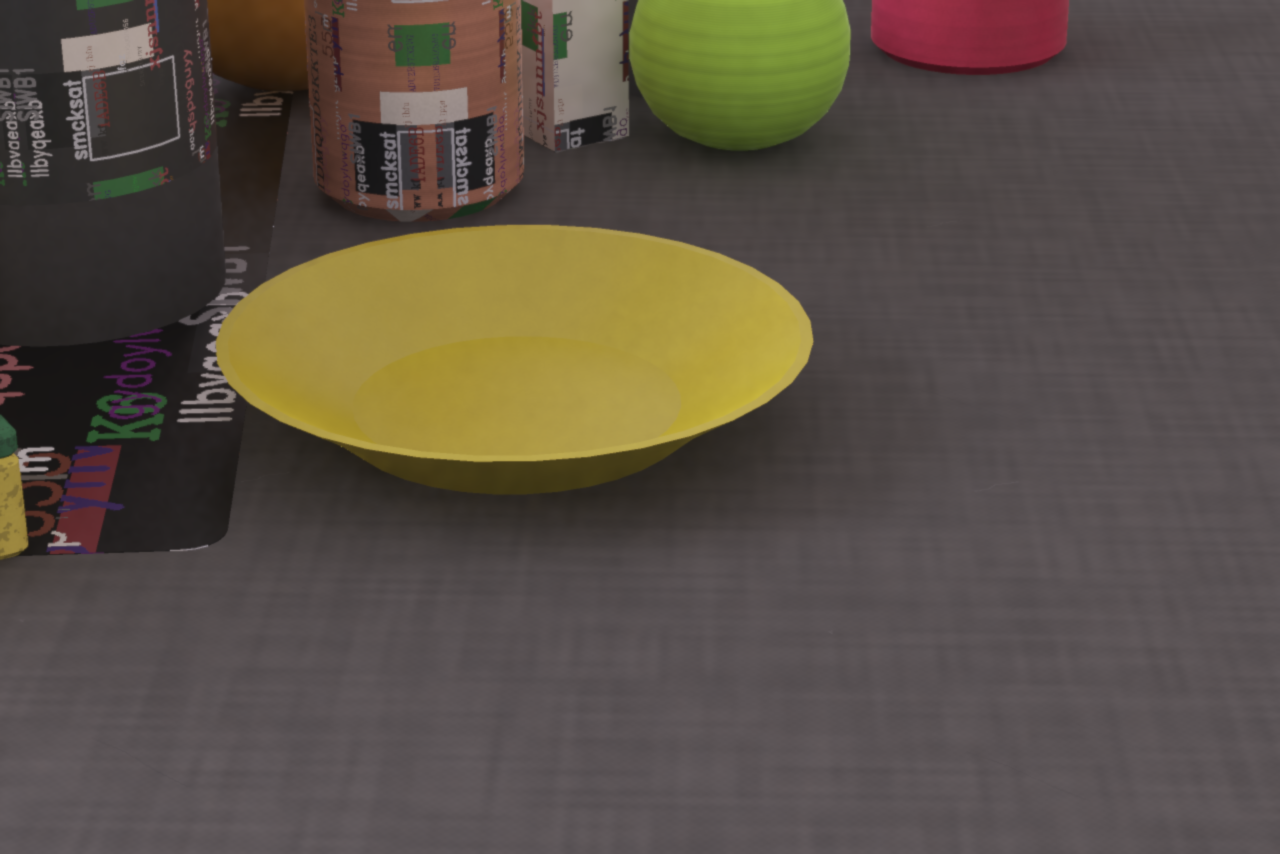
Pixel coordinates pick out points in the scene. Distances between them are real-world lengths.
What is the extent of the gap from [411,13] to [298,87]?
0.461 feet

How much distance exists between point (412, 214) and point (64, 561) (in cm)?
22.0

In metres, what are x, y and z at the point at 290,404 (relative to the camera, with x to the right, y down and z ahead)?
(-0.084, -0.005, 0.652)

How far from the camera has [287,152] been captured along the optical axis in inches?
33.88

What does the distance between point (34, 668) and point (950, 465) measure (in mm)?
224

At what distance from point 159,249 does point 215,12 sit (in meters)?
0.175

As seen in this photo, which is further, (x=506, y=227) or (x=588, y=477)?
(x=506, y=227)

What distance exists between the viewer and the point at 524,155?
858 millimetres

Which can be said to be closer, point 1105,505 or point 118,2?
point 1105,505

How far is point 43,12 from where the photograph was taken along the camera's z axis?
2.238 ft

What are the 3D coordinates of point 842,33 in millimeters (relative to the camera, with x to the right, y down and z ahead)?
(63, -122, 841)

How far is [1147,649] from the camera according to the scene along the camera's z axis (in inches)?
22.61

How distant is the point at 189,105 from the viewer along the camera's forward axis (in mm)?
720

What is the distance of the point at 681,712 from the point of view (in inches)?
21.70

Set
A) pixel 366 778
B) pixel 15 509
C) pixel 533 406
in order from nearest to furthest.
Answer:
pixel 366 778
pixel 15 509
pixel 533 406

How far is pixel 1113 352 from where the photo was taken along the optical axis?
0.716 meters

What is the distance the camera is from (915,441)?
2.188ft

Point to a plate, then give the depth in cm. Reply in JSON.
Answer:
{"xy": [514, 352], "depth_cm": 70.7}
